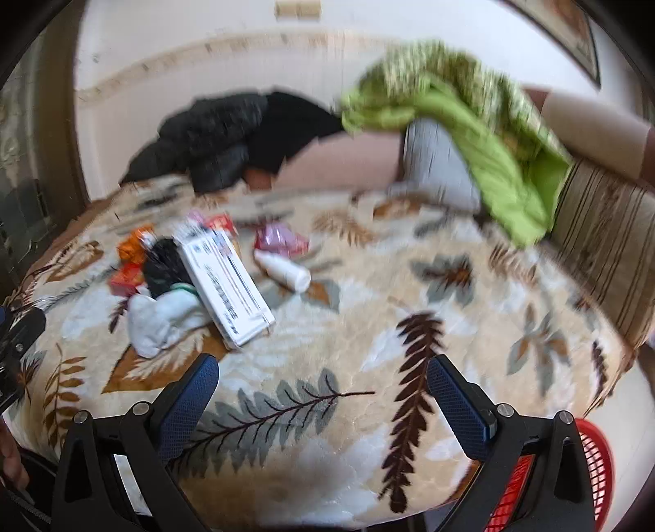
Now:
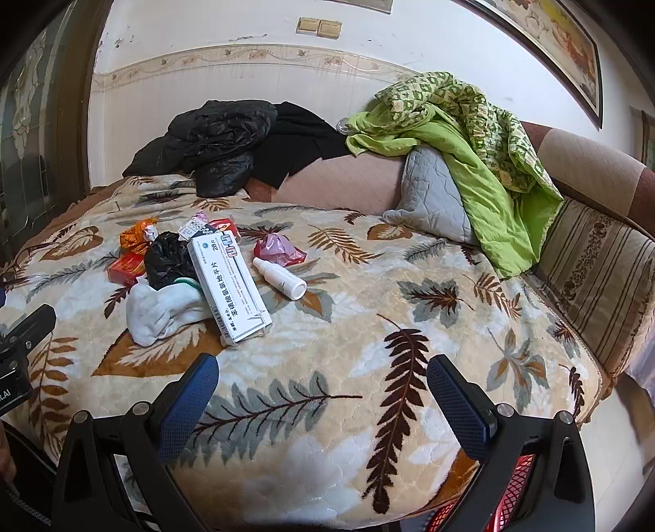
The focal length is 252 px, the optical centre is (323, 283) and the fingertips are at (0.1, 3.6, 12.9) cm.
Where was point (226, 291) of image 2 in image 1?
[223, 293]
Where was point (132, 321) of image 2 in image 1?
[133, 333]
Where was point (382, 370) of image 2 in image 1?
[396, 360]
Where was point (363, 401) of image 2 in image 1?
[376, 396]
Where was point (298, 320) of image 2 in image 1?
[304, 313]
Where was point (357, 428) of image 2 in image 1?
[371, 426]
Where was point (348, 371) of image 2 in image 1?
[359, 365]
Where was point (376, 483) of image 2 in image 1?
[393, 483]
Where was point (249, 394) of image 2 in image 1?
[256, 398]
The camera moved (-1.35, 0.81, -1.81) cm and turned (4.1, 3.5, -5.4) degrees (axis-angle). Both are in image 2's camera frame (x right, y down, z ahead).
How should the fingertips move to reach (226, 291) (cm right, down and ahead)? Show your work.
In image 1: (223, 293)
Lens distortion: small
Corrected for the turn = (223, 293) rotated by (-4.1, -3.5, 5.4) degrees = (203, 301)
Parallax in x = 203 - 226 = -23 px
Pixels from centre = 203 - 323 = -120 px
Depth = (focal length * move right - pixels from centre * move ahead) / parallax = (252 * (-1.35) - (-120) * (-1.81)) / (-23) = (-340.2 - 217.2) / (-23) = -557.4 / (-23) = 24.2 cm
Right of the camera ~ -9.8 cm
Down from the camera ~ 0.9 cm
From the fingertips = (right, down, depth) - fingertips = (-9.8, 0.9, 24.2) - (0.1, 3.6, 12.9) = (-9.9, -2.7, 11.3) cm
If I closed now, would that point be between the fingertips? no
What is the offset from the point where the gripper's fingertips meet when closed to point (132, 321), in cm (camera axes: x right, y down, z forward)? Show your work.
In image 1: (133, 333)
Lens distortion: too large to triangulate
Depth by eye ~ 19.9 cm
Right of the camera ~ -19.3 cm
Down from the camera ~ 3.8 cm
From the fingertips = (right, down, depth) - fingertips = (-19.3, 3.8, 19.9) - (0.1, 3.6, 12.9) = (-19.4, 0.2, 7.0) cm
If I closed now, would that point be between the fingertips? no
